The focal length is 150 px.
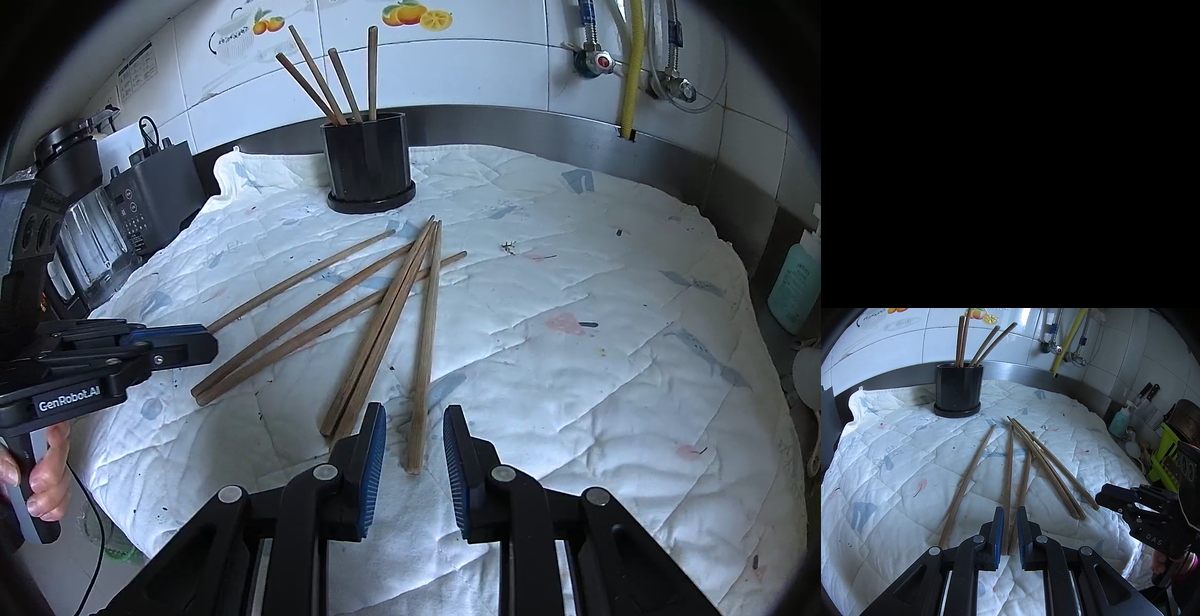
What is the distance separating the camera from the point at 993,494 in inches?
6.74

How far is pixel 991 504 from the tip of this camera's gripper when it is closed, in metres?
0.04

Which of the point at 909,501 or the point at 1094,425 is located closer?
the point at 909,501

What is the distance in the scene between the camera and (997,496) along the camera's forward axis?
17.1 cm

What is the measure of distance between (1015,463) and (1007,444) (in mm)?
46

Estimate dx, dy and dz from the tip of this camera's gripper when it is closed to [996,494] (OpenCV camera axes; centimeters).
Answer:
(-1.7, -0.9, 4.1)

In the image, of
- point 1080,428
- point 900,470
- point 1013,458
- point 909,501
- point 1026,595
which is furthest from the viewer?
point 1080,428

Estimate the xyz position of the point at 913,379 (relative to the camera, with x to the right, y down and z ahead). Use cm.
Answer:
(-25.5, -24.1, 25.7)

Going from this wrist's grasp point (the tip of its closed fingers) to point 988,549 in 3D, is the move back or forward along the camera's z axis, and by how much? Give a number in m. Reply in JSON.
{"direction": "back", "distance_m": 0.058}

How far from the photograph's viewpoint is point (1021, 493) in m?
0.18

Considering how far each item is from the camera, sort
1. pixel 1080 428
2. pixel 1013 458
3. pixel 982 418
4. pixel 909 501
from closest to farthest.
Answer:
1. pixel 909 501
2. pixel 1013 458
3. pixel 982 418
4. pixel 1080 428

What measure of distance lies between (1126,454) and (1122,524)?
311mm

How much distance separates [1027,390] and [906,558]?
0.50 m

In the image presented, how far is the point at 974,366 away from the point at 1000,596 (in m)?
0.34

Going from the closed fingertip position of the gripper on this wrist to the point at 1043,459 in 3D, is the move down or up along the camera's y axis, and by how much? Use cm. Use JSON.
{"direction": "up", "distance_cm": 5.4}

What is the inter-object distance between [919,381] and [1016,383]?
11.66 inches

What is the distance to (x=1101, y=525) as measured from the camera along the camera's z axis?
0.17 metres

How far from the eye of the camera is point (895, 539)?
0.10m

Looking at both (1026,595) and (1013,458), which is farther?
(1013,458)

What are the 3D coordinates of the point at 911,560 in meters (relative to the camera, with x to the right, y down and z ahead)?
(-0.095, 0.084, 0.096)

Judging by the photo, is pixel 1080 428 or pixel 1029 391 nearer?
pixel 1080 428

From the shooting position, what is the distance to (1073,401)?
516mm

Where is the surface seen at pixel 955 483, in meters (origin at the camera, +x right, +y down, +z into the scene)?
(-0.068, 0.013, 0.170)

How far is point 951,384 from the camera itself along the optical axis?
0.23 m

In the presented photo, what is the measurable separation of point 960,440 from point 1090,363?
0.68m

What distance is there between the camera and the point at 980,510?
0.15 m

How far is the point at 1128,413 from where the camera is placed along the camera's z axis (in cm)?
39.4
